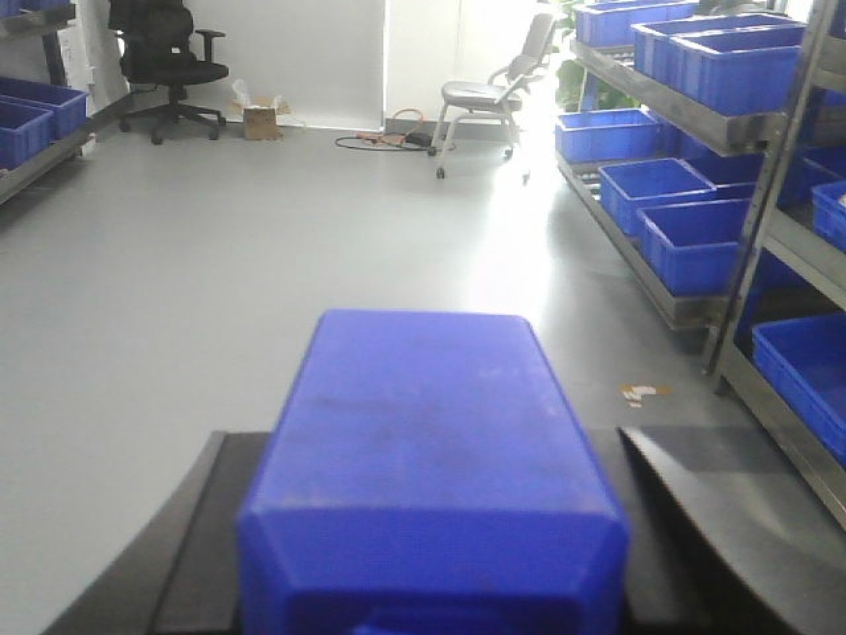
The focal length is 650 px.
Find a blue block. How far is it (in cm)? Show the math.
Location: (430, 495)
Edge pixels: (257, 472), (600, 472)
Apparent span = 600 − 257 = 343 px
Real span ≈ 4.0 cm
Depth = focal length × real span ÷ apparent span = 650 × 4.0 ÷ 343 = 7.6 cm
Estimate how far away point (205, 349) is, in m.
1.93
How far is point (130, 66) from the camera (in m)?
3.73
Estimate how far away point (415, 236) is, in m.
2.77
